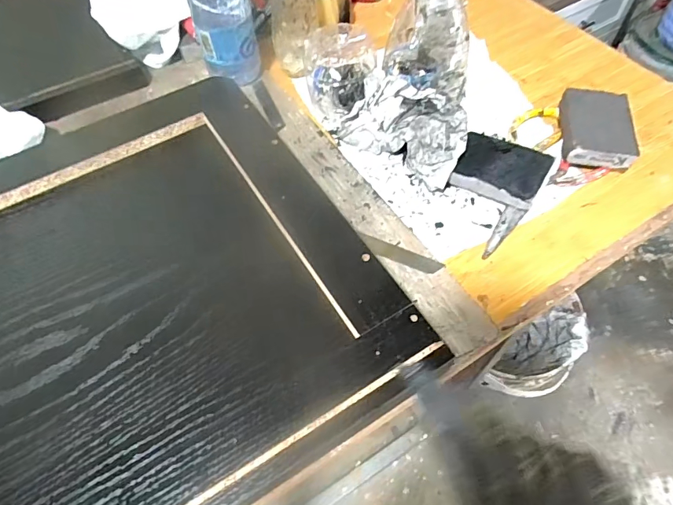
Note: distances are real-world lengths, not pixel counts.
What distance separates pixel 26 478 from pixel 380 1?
0.733 metres

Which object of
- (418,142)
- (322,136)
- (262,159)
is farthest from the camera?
(322,136)

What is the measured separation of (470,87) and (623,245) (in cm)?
27.4

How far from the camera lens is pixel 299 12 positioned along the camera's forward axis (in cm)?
53.5

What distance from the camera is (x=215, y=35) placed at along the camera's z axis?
0.521 metres

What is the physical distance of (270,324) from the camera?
34.9cm

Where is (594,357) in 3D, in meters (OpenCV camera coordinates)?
(0.714, 0.290, 1.226)

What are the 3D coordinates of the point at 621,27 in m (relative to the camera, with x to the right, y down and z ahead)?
(1.050, -0.827, 1.632)

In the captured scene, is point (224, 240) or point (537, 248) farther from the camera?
point (537, 248)

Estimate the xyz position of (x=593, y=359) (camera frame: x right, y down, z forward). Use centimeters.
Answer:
(70.1, 29.2, 120.7)

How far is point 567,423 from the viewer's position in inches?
43.95

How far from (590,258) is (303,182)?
0.299m

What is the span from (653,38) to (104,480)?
1850 millimetres

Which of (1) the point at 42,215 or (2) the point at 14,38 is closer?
(1) the point at 42,215

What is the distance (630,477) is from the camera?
3.461 feet

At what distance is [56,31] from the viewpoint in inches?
30.83

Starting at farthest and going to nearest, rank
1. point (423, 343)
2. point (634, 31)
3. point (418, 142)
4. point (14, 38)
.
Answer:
point (634, 31) > point (14, 38) > point (418, 142) > point (423, 343)

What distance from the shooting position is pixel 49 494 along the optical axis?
29.0cm

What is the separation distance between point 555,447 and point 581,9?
1.626 metres

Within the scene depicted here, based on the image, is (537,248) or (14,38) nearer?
(537,248)

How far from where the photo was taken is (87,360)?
0.340 metres

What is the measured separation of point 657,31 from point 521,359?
1217mm

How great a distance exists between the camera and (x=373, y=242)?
44.6cm
